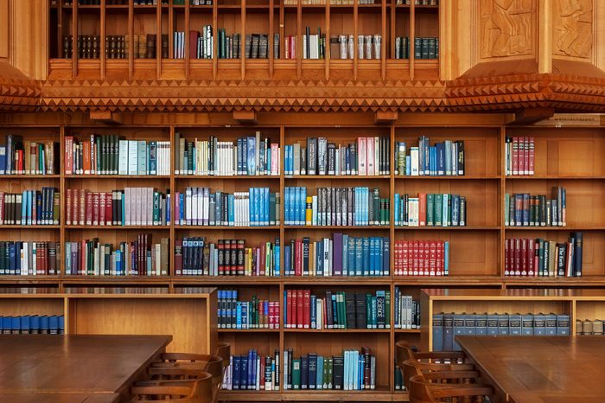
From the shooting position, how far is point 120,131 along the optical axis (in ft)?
23.3

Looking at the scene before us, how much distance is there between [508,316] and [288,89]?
2.49 m

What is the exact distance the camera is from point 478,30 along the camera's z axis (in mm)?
6082

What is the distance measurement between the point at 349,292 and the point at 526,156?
6.64ft

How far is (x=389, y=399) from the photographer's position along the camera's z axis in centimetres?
670

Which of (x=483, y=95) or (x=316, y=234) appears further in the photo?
(x=316, y=234)

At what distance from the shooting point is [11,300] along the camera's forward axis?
20.1 ft

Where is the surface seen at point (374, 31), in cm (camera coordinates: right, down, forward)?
(66, -156, 699)

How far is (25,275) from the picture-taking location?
271 inches

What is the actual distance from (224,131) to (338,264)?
1.62 m

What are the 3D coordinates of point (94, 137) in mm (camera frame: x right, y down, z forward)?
(-1877, -574, 6883)

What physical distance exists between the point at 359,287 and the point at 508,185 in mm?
1698

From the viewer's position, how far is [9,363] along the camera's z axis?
3.88 meters

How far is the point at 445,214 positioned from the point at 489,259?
67 cm

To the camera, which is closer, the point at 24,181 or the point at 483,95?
the point at 483,95

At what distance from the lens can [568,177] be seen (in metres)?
6.90

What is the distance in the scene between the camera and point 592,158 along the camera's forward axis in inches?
281

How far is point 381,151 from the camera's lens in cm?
683

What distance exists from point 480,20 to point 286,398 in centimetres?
359

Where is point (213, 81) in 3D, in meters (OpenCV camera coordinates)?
(-0.73, -0.98, 6.26)
